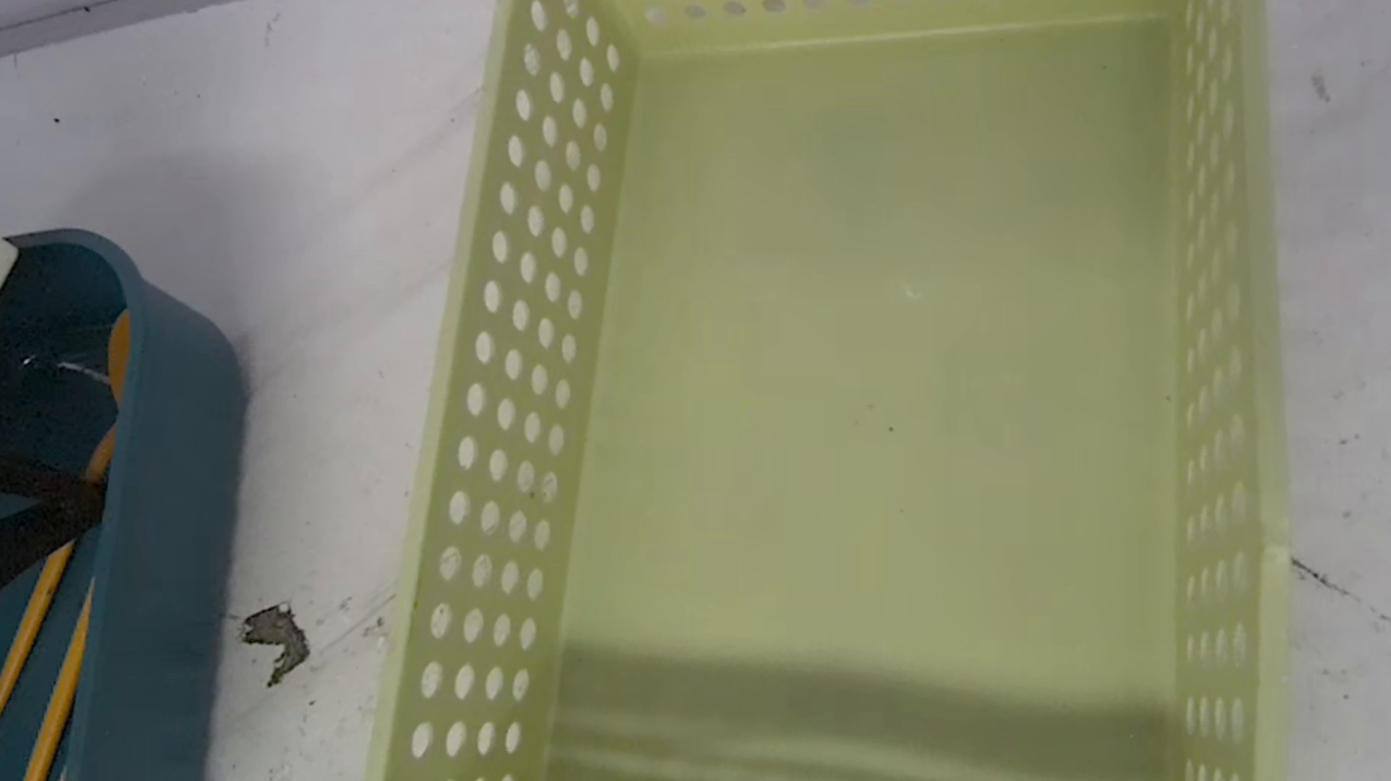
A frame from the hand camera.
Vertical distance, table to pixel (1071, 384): 0 centimetres
